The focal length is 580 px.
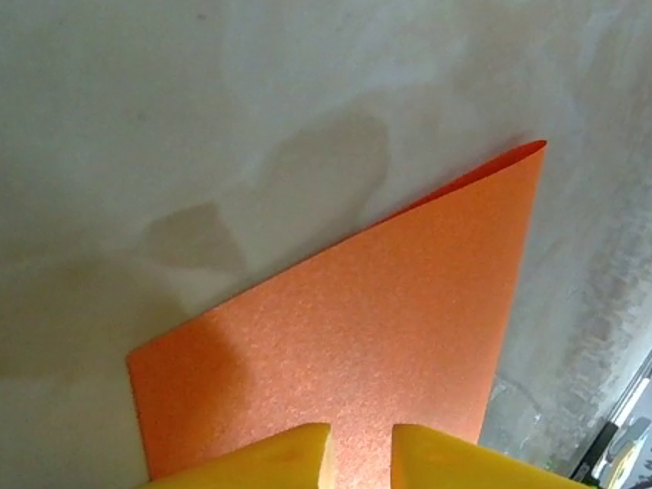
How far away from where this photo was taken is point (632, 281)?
30.2 centimetres

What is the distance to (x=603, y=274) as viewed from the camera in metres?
0.239

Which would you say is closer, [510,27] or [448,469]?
[448,469]

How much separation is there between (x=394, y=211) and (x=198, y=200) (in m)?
0.038

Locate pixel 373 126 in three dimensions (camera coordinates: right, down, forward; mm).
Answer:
(6, -16, 78)

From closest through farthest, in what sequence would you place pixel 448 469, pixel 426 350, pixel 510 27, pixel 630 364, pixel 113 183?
pixel 113 183
pixel 448 469
pixel 510 27
pixel 426 350
pixel 630 364

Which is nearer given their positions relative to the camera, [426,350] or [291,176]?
[291,176]

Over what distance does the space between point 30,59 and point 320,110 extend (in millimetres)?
33

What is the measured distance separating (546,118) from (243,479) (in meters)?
0.097

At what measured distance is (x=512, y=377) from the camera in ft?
0.611

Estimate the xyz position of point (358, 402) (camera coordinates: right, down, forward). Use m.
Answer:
(0.006, 0.028, 0.104)

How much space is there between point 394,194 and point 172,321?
40mm

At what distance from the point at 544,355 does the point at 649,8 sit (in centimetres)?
12.1

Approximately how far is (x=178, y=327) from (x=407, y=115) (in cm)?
4.3

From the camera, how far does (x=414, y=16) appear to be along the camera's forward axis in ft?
0.251

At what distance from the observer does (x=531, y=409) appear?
227 millimetres

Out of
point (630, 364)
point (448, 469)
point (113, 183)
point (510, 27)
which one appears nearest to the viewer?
point (113, 183)

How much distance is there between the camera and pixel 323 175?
7.4cm

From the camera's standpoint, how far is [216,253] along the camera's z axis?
0.065 metres

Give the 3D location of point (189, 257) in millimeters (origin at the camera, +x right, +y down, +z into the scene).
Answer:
(-14, 1, 63)

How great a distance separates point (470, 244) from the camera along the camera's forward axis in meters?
0.116

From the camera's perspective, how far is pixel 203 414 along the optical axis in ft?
0.241
